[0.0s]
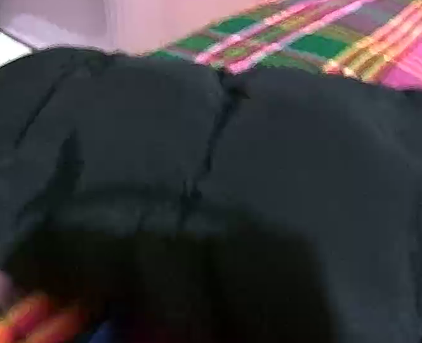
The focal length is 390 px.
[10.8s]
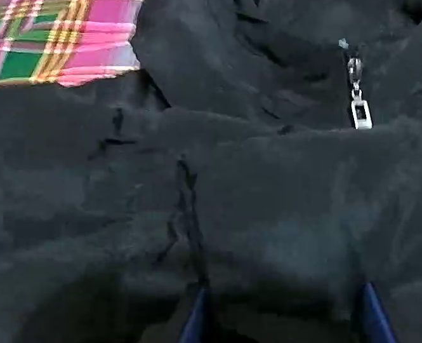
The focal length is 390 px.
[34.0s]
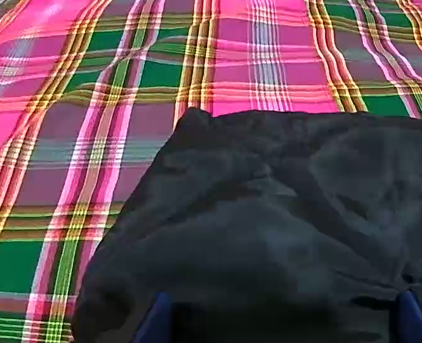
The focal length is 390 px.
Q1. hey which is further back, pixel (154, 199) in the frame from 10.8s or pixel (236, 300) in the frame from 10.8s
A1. Pixel (154, 199) in the frame from 10.8s

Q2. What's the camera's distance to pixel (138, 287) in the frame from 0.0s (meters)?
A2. Roughly 0.094m

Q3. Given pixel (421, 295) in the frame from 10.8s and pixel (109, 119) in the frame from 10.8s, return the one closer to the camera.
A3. Pixel (421, 295) in the frame from 10.8s

